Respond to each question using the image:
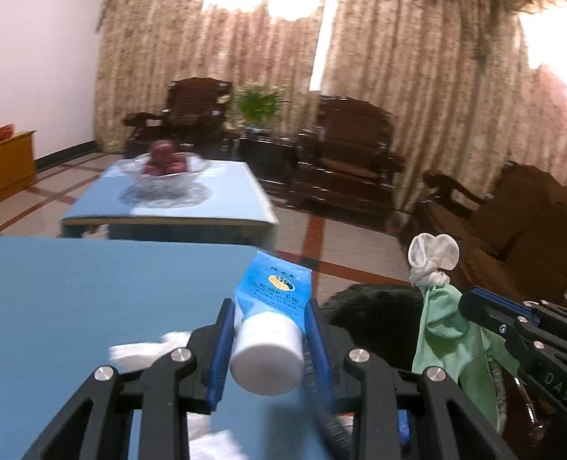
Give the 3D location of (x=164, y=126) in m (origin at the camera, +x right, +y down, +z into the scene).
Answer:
(-1.225, -1.101, 2.375)

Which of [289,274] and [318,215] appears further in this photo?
[318,215]

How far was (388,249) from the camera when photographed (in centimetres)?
174.6

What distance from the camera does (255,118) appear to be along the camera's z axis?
6.637ft

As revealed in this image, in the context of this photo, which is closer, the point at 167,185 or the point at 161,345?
the point at 161,345

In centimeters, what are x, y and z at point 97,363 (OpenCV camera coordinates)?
(-21.9, 15.6, 22.1)

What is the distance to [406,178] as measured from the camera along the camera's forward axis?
2523 mm

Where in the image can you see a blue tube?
(274, 292)

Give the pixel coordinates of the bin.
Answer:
[374,318]

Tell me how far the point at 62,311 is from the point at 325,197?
1859mm

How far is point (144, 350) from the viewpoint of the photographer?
0.727 feet

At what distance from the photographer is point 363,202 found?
75.73 inches

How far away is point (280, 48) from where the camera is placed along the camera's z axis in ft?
7.203

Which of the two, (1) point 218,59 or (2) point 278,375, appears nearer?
(2) point 278,375

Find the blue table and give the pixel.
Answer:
(35, 305)

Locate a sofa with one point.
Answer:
(523,229)

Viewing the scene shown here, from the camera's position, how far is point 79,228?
507 mm

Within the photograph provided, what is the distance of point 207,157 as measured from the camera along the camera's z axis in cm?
220.7

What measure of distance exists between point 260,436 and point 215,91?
109.31 inches

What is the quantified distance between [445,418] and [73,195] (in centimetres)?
246.7

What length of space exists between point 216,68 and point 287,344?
2985 millimetres
